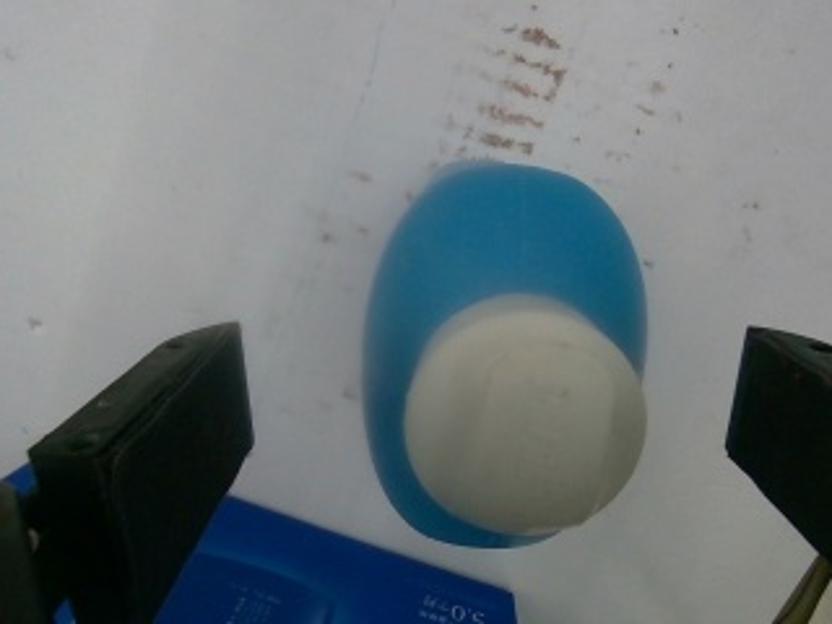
- viewer distance to the white cap: 6.7 cm
- range to the blue bottle: 7.2 cm
- real distance the white cap at 526,409 to the blue bottle at 505,334: 1.0 cm
- the white cap measured width: 3.1 cm
